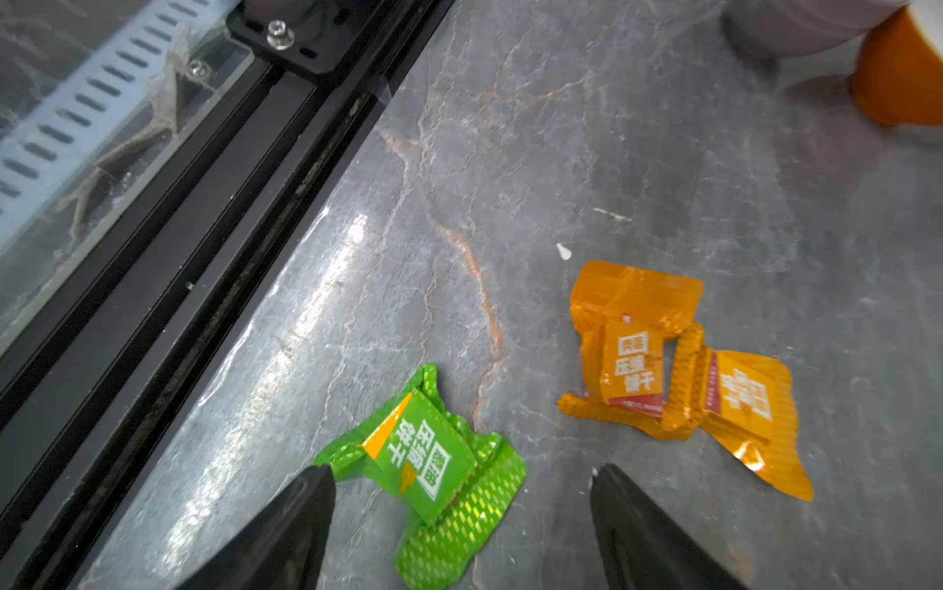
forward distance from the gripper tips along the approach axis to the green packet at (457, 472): 3 centimeters
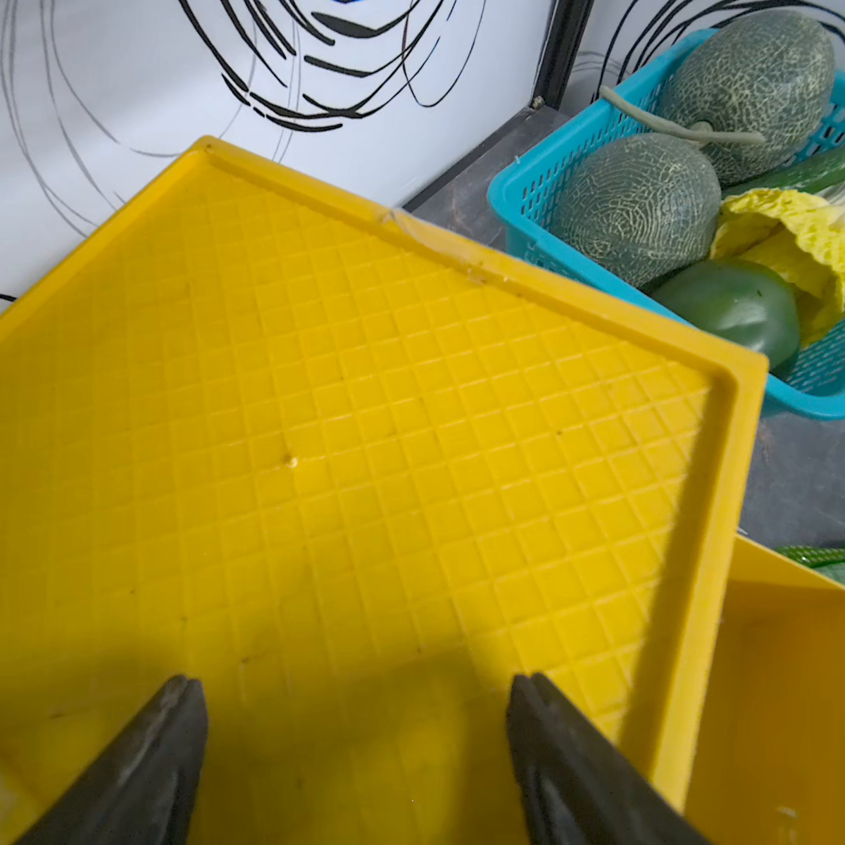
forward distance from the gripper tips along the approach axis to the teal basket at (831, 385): 20 centimeters
